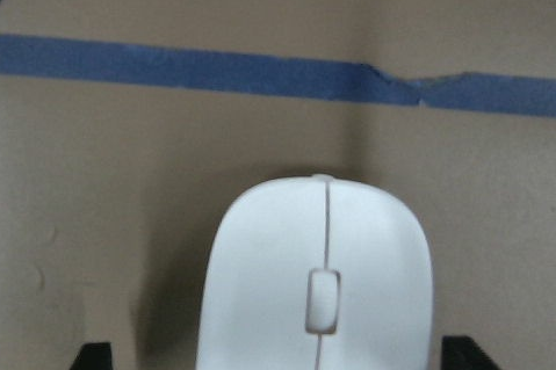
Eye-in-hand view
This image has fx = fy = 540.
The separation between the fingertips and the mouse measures 1.5 inches.
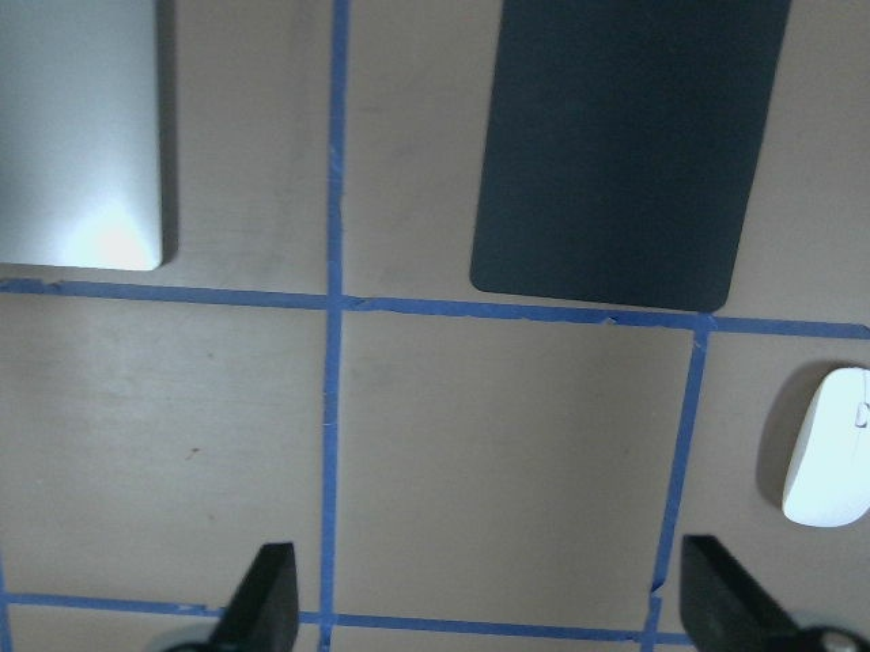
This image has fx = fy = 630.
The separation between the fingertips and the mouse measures 14.3 inches.
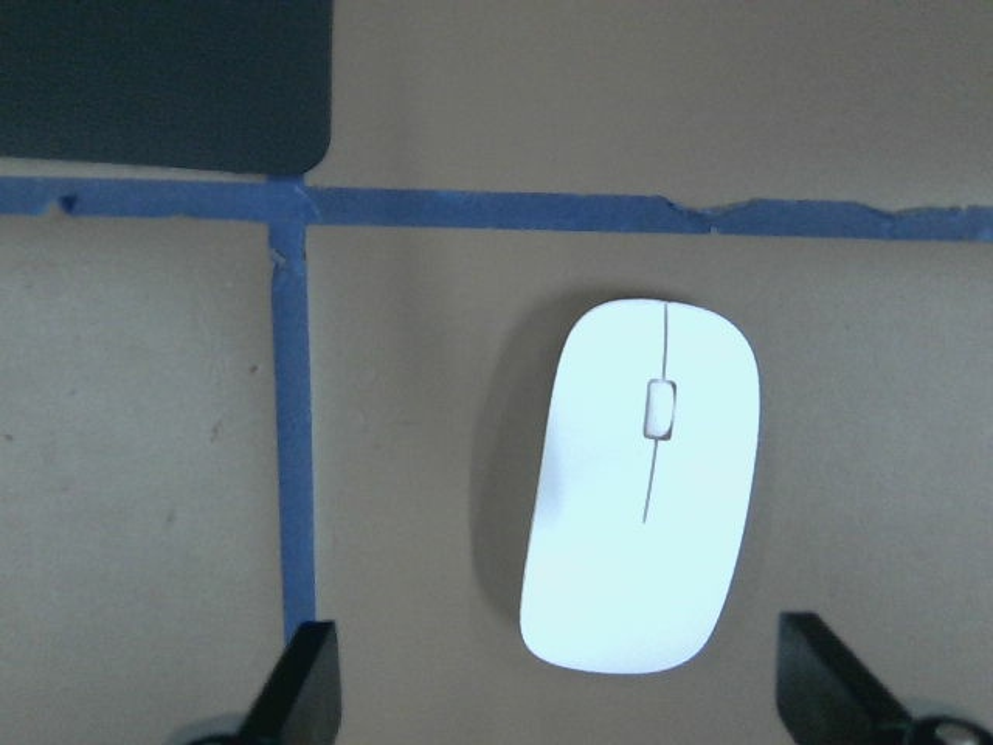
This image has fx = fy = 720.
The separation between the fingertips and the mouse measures 2.2 inches.
